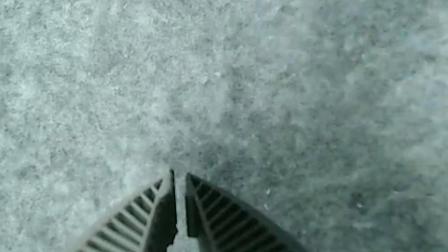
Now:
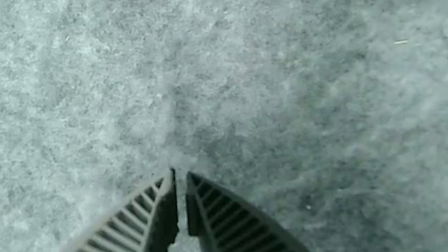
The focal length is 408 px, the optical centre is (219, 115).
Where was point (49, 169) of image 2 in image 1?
[94, 135]
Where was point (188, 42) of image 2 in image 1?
[250, 23]
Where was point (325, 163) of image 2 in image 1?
[381, 163]
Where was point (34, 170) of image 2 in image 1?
[79, 135]
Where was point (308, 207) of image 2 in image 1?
[359, 205]
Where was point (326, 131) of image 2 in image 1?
[386, 131]
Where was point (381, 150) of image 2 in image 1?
[442, 157]
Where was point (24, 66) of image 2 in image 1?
[79, 29]
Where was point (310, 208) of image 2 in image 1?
[361, 206]
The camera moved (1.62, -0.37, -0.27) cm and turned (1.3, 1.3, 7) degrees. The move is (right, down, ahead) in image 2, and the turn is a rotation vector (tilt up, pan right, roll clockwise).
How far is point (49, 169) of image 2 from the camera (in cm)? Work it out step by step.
Same point in image 1: (94, 135)
Lens distortion: small
Corrected for the turn = (94, 135) rotated by (-1.3, -1.3, -7) degrees = (88, 160)
Disparity in x = 88 − 49 = 39 px
Pixels from centre = 88 − 219 = -131 px
Depth = (focal length × move right − pixels from centre × move ahead) ÷ disparity = (408 × 1.62 − (-131) × (-0.27)) ÷ 39 = (660.96 − 35.37) ÷ 39 = 625.59 ÷ 39 = 16.0 cm
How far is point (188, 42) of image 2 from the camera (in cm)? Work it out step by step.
Same point in image 1: (250, 23)
Lens distortion: small
Corrected for the turn = (250, 23) rotated by (-1.3, -1.3, -7) degrees = (230, 30)
Disparity in x = 230 − 188 = 42 px
Pixels from centre = 230 − 219 = 11 px
Depth = (focal length × move right − pixels from centre × move ahead) ÷ disparity = (408 × 1.62 − 11 × (-0.27)) ÷ 42 = (660.96 − (-2.97)) ÷ 42 = 663.93 ÷ 42 = 15.8 cm
